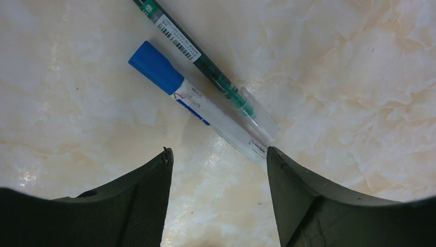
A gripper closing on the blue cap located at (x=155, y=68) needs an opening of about 16 millimeters.
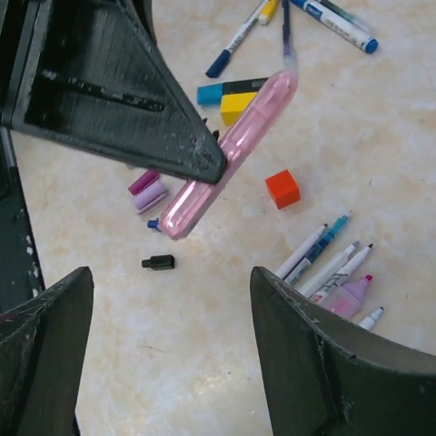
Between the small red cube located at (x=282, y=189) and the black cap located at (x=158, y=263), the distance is 146 millimeters.
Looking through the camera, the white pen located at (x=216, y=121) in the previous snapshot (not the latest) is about 147 millimeters away.
